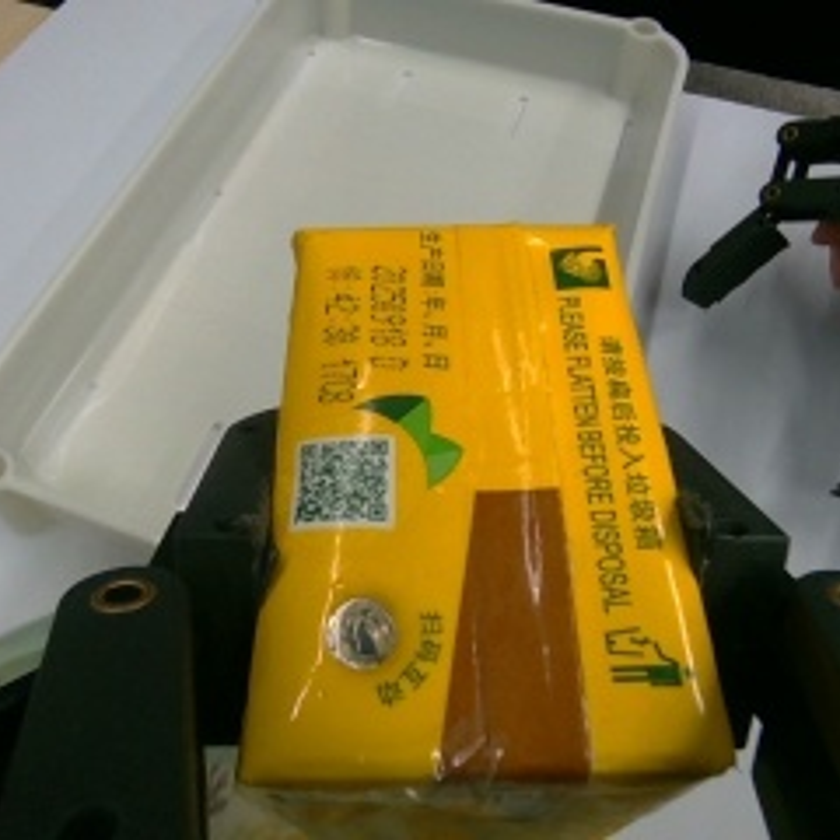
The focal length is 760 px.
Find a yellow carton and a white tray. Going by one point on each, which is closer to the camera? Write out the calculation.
Yellow carton: pixel (484, 684), depth ≈ 6.9 cm
White tray: pixel (386, 113), depth ≈ 39.3 cm
Depths: 6.9 < 39.3
Closer: yellow carton
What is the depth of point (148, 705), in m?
0.056
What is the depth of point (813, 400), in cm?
30.5
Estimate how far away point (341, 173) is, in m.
0.369
